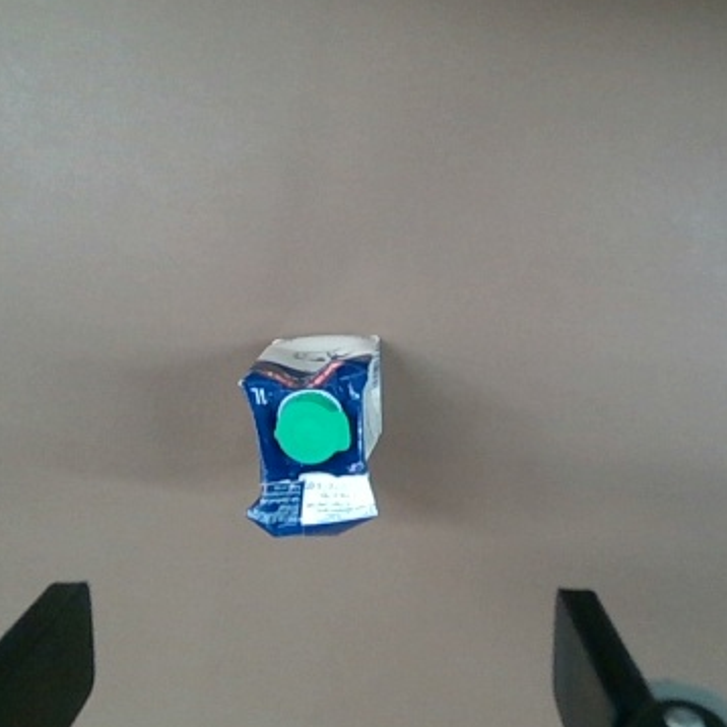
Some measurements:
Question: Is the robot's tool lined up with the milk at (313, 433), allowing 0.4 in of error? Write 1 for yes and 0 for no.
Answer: 0

